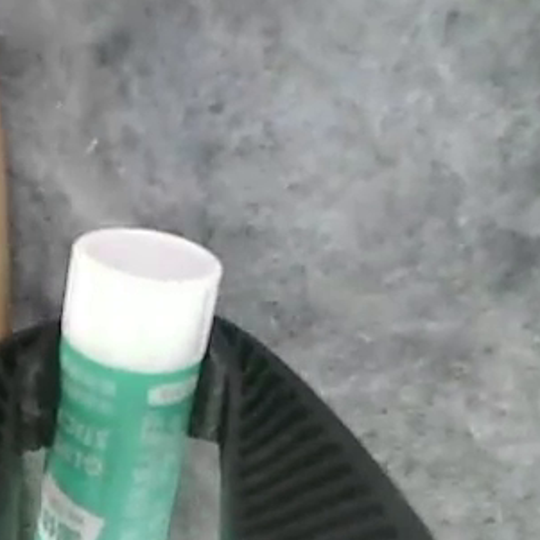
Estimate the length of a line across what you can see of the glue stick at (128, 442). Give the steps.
Real span ≈ 1.9 cm
Opposite edges: (56, 433), (184, 450)
Apparent span = √((184 − 56)² + (450 − 433)²) = 129 px
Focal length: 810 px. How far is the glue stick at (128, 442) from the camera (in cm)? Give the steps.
Depth = focal length × real span / apparent span = 810 × 1.9 / 129 = 11.9 cm
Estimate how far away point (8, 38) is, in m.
0.113
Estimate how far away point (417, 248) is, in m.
0.126
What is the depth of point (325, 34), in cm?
11.5
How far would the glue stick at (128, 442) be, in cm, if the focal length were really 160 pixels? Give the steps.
Depth = focal length × real span / apparent span = 160 × 1.9 / 129 = 2.4 cm
